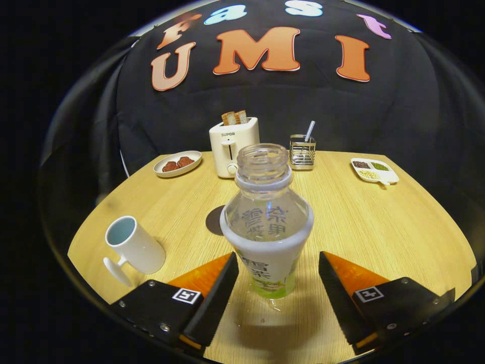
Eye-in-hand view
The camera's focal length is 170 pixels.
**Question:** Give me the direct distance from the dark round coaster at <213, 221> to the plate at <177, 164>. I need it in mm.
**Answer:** 377

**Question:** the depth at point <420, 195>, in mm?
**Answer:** 260

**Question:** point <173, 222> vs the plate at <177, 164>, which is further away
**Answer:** plate at <177, 164>

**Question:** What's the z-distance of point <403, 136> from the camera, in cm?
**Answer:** 46.1

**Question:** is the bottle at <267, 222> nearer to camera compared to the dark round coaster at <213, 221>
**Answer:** Yep

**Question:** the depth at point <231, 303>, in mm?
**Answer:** 167

